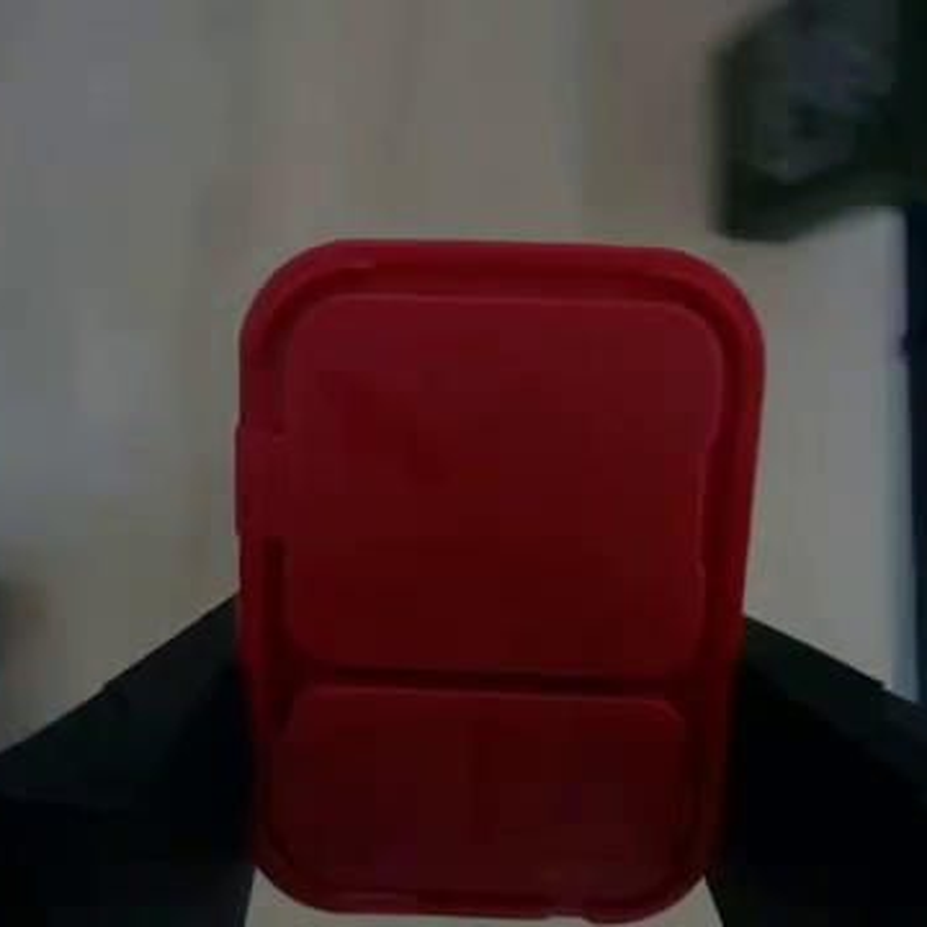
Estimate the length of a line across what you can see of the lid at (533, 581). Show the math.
Actual size: about 4.5 cm
Edges: (240, 570), (742, 589)
Size in the image = sqrt((742 - 240)^2 + (589 - 570)^2) = 502 px
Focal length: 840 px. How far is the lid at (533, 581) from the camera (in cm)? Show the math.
Distance from the camera = focal length * actual size / size in the image = 840 * 4.5 / 502 = 7.5 cm
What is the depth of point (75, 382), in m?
0.335
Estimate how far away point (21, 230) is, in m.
0.331
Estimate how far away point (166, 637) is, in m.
0.341
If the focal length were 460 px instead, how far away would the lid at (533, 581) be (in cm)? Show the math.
Distance from the camera = focal length * actual size / size in the image = 460 * 4.5 / 502 = 4.1 cm
